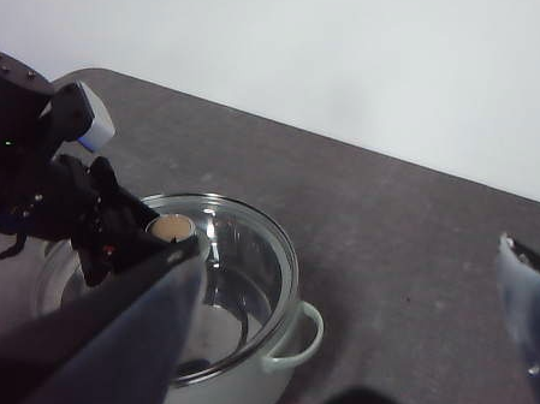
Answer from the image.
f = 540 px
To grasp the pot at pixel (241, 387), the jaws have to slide left.
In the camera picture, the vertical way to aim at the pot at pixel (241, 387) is down.
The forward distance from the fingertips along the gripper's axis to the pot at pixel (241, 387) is 0.25 meters.
